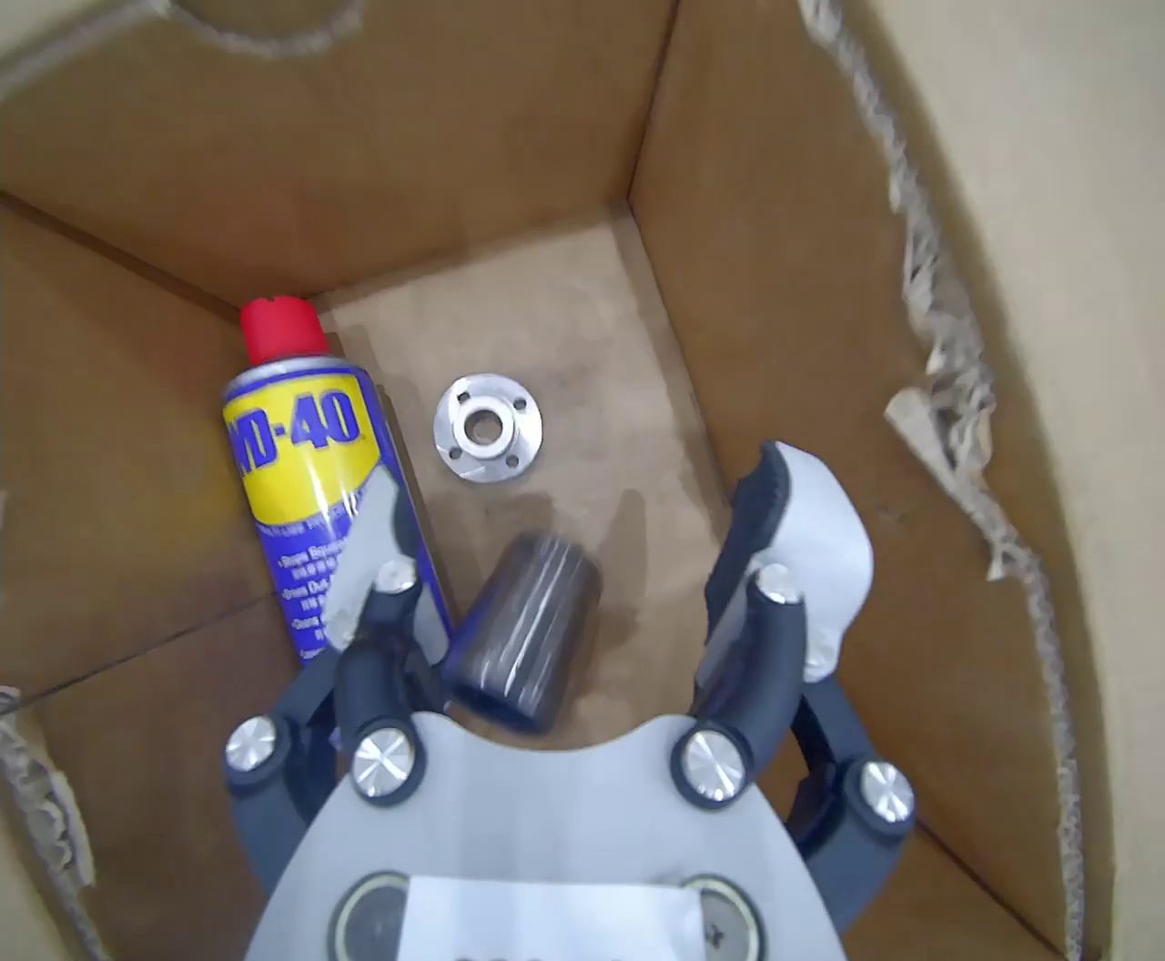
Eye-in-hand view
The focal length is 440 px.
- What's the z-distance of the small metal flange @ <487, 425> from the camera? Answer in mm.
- 230 mm
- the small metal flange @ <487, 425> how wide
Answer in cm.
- 5.6 cm
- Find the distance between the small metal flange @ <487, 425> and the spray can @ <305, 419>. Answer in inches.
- 3.4 in
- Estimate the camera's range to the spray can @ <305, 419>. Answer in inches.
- 6.7 in
